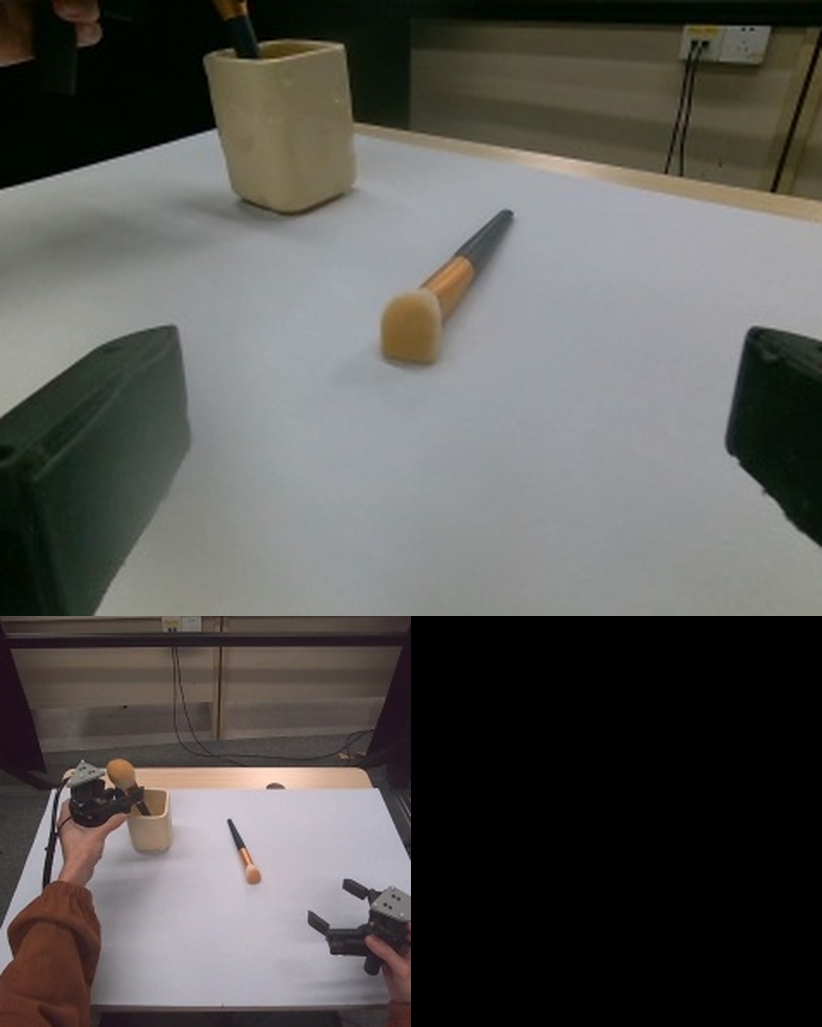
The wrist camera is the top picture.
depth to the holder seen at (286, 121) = 37 cm.
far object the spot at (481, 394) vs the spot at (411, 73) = The spot at (411, 73).
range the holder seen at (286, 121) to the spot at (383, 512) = 28 cm.
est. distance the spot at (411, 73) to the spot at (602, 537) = 173 cm.
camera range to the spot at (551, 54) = 145 cm.
